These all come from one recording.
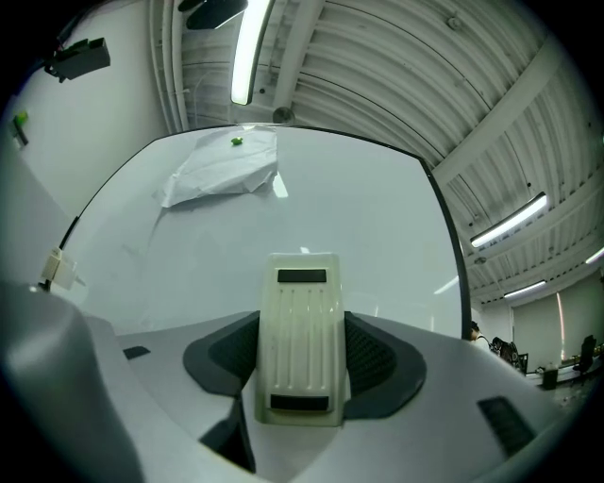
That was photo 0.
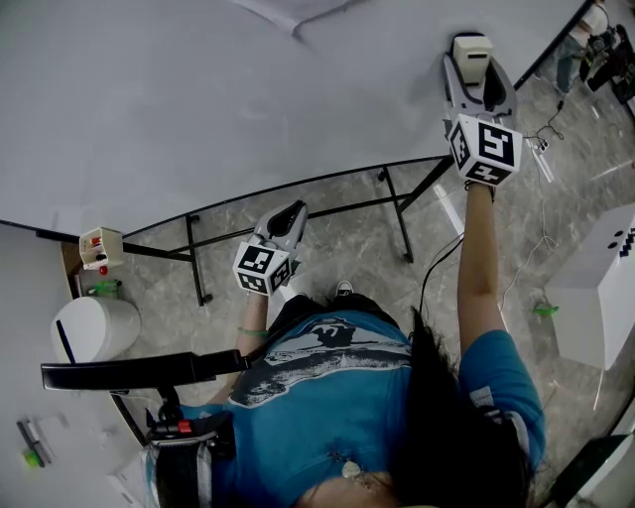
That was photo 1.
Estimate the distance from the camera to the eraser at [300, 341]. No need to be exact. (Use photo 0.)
72 mm
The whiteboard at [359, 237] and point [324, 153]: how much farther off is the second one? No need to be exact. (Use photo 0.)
103 mm
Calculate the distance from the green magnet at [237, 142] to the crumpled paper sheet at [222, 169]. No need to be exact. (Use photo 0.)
126 mm
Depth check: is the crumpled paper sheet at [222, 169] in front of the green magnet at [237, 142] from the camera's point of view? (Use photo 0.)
yes
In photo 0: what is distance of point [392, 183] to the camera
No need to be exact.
211 mm
